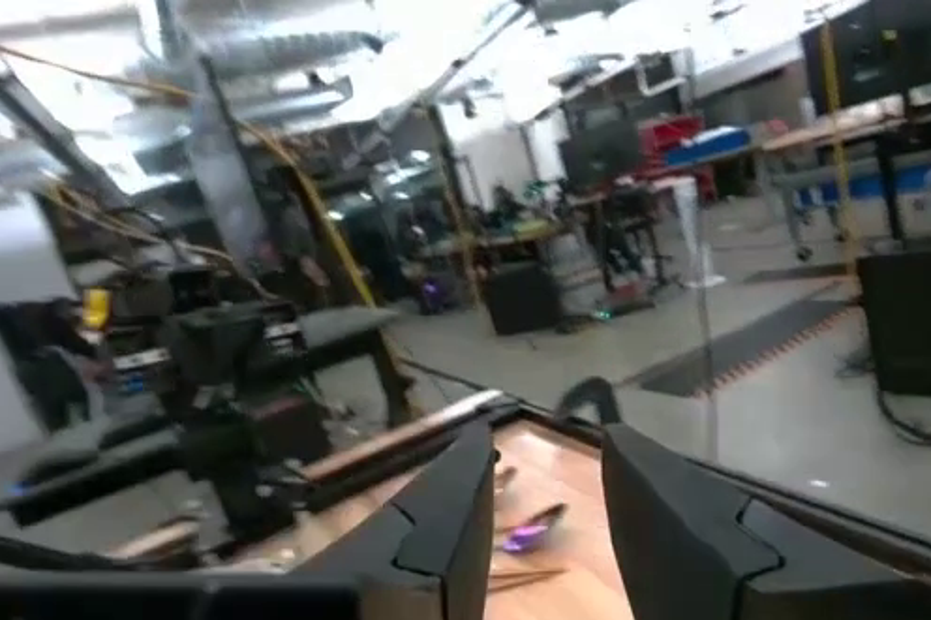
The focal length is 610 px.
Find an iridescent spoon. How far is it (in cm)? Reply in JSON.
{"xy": [526, 538], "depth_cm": 53.1}
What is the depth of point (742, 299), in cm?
441.0
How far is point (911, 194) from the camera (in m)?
3.32
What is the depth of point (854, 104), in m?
2.63
